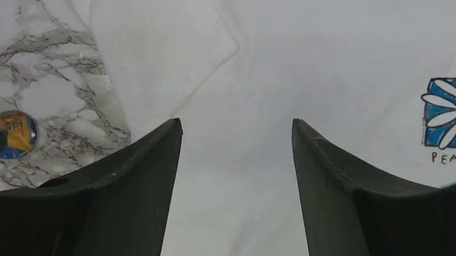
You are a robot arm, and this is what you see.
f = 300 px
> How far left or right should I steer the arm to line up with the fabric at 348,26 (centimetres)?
Roughly 10.1 centimetres to the right.
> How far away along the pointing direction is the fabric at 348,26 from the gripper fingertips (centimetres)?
Around 14.6 centimetres to go.
